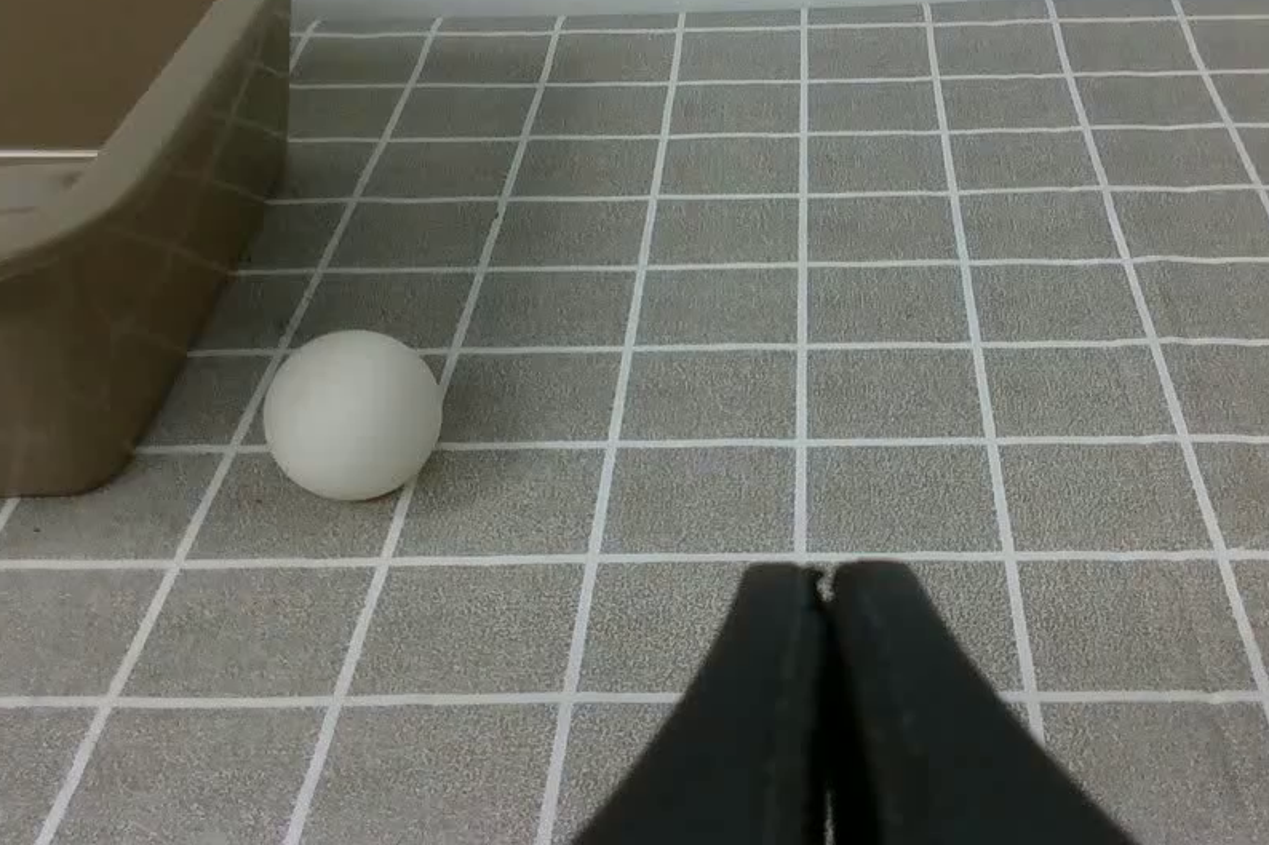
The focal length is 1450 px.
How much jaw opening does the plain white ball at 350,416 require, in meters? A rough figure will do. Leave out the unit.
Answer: 0.04
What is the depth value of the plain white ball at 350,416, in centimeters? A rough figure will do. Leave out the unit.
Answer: 33
